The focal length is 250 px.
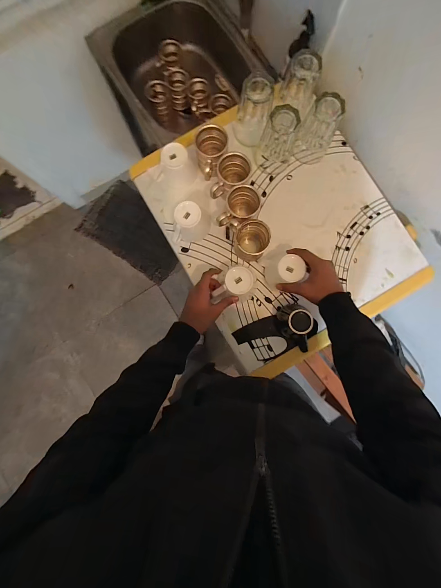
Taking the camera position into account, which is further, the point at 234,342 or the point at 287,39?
the point at 287,39

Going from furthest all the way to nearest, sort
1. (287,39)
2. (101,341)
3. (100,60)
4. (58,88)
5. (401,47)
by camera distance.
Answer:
(101,341)
(58,88)
(100,60)
(287,39)
(401,47)

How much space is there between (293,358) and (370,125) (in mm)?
600

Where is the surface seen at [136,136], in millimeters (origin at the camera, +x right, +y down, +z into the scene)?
(-382, -723, 1129)

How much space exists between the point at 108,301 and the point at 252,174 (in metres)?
1.227

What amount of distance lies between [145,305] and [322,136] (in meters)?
1.175

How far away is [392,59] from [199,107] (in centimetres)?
54.0

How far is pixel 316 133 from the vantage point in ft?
1.843

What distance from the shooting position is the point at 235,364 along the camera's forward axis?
1.937 ft

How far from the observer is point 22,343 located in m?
1.385

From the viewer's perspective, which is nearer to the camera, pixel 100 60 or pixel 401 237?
pixel 401 237

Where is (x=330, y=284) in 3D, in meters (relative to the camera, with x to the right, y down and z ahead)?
(0.218, -0.018, 0.495)

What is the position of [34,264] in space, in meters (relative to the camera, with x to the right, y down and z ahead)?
(-1.058, -0.171, 1.429)

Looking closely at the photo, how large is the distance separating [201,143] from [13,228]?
1638mm

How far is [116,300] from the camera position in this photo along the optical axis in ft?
5.061

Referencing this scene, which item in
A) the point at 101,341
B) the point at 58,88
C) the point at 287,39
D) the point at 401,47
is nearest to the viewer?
the point at 401,47

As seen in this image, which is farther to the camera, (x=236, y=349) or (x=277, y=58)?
(x=277, y=58)

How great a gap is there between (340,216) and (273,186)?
0.593ft

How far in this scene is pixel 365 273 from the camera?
603mm

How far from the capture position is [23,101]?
1.038m

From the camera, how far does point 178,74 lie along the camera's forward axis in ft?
2.728

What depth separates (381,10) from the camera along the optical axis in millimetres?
475

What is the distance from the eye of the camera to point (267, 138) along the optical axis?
0.544 meters
